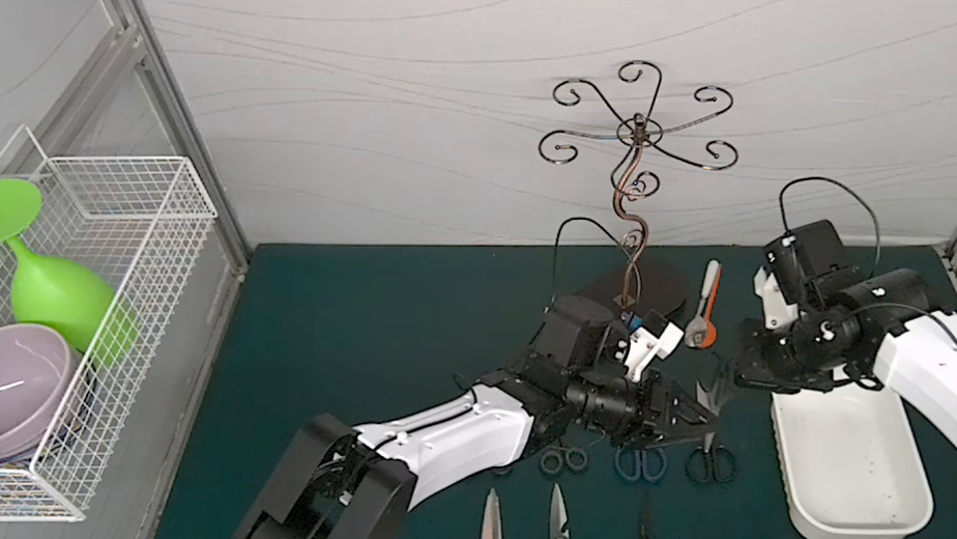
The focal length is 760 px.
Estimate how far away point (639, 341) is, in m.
0.840
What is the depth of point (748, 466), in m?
0.990
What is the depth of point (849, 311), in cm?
59.7
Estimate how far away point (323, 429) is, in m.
0.537
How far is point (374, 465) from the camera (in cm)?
54.2
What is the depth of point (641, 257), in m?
1.089
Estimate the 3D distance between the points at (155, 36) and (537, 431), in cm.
73.4
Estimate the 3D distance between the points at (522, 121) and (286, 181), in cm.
38.1
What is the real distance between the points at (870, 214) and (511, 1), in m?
0.532
